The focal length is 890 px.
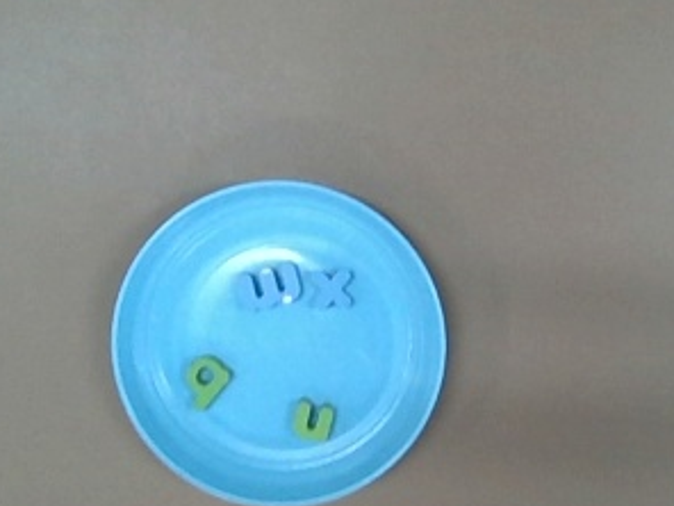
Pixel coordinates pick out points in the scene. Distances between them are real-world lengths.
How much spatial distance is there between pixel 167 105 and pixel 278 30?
8.1 centimetres

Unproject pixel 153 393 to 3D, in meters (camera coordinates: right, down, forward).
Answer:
(-0.112, 0.087, 0.553)

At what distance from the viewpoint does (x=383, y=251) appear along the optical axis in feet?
1.772

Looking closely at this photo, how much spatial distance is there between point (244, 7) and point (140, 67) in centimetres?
7.2

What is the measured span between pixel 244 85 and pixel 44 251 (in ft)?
0.524

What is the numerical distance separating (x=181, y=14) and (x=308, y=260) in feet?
0.541

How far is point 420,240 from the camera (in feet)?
1.801

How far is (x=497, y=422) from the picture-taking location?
0.557 m

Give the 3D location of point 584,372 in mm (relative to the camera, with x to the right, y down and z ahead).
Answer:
(158, 77, 551)

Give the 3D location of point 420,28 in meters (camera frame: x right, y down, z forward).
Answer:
(0.051, -0.135, 0.538)

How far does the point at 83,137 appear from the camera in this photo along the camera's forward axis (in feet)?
1.810

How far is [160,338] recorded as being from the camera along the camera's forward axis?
55.4cm

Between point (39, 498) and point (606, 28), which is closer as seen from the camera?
point (606, 28)

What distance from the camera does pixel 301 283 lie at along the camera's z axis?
549 millimetres

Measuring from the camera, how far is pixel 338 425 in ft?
1.823

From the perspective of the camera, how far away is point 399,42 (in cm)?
53.9

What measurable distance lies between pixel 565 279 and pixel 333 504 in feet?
0.681

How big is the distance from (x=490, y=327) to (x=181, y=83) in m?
0.241

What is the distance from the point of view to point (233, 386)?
0.557 m

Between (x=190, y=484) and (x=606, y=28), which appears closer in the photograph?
(x=606, y=28)
